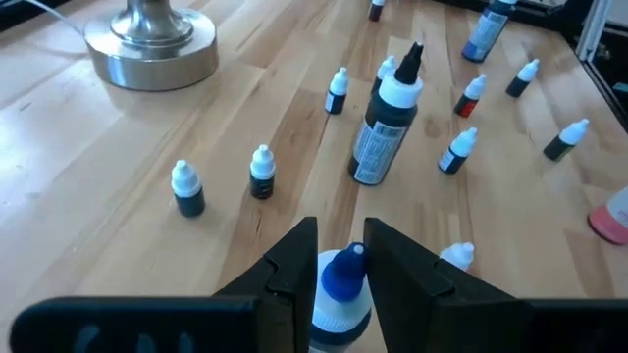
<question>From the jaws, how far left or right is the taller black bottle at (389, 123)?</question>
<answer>Approximately 0.042m right.</answer>
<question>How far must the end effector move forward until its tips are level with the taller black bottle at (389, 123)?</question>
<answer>Approximately 0.132m.</answer>
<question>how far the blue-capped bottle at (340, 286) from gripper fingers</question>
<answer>Estimated at 0.017m.</answer>
